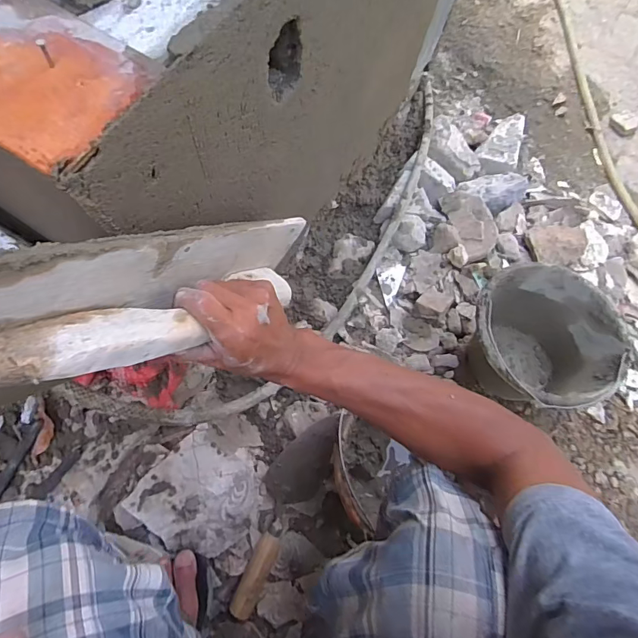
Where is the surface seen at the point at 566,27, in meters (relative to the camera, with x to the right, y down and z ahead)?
(0.748, -0.889, 1.302)

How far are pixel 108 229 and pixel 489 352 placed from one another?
0.608 m

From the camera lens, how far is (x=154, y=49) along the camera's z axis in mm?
272

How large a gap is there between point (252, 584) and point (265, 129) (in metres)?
0.631

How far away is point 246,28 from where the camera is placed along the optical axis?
30.2 centimetres

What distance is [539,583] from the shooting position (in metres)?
0.311

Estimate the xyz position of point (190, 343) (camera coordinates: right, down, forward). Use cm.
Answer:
(-10.8, 1.9, 35.9)

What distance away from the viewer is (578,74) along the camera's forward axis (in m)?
1.250

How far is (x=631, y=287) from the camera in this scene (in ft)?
3.274

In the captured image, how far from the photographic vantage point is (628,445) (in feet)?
2.778

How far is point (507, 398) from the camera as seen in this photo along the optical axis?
0.847 metres

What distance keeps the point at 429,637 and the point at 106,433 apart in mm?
503

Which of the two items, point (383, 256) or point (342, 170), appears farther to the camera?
point (383, 256)

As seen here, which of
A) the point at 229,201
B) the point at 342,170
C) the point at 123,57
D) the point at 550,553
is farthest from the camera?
the point at 342,170

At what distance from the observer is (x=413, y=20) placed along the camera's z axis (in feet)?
2.269

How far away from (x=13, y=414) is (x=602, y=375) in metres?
0.918

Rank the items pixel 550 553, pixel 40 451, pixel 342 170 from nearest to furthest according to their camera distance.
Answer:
pixel 550 553
pixel 40 451
pixel 342 170

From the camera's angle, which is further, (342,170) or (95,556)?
(342,170)

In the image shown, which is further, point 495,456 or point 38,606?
point 495,456

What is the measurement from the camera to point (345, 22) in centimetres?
45.0

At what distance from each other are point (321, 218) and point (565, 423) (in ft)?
1.995

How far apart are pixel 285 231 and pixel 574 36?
1.354 meters

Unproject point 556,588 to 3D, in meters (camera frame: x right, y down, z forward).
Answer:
(0.151, 0.171, 0.298)
